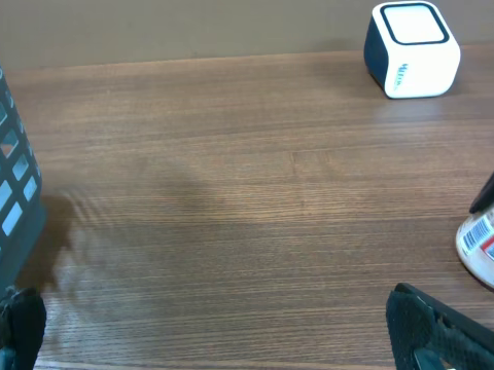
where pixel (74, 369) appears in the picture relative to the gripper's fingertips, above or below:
below
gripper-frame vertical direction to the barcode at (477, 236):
down
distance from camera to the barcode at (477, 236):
9.3 inches
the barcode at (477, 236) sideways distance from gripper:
right: 7.3 inches
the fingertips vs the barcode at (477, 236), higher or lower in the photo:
lower
